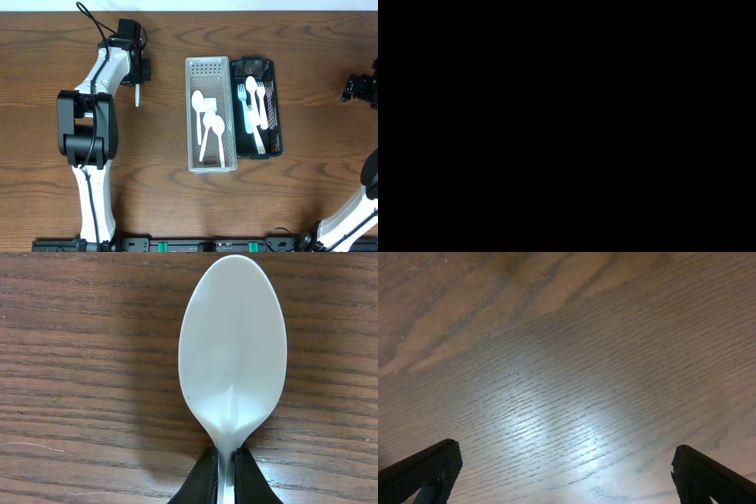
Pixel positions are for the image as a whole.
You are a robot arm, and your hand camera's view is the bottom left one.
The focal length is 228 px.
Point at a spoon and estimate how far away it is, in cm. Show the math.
Position in the image: (232, 350)
Endpoints: (180, 379), (284, 379)
Apparent span = 284 − 180 = 104 px
Real span ≈ 4.0 cm
Depth = focal length × real span / apparent span = 228 × 4.0 / 104 = 8.8 cm
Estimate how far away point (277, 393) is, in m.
0.089
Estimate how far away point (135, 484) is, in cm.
10.3
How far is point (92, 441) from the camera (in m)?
0.100
